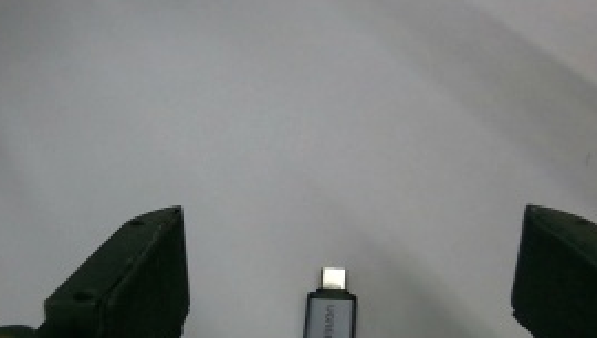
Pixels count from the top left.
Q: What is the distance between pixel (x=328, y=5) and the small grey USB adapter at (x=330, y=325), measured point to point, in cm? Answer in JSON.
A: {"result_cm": 13.0}
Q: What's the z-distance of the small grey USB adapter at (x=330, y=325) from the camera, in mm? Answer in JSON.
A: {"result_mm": 133}
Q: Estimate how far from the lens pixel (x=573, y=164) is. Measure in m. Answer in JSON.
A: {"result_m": 0.149}
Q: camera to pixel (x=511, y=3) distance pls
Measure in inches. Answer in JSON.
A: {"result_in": 7.3}
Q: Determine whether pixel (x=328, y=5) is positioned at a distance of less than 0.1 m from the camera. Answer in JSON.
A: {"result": false}
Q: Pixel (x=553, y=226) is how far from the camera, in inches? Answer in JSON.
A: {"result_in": 3.3}
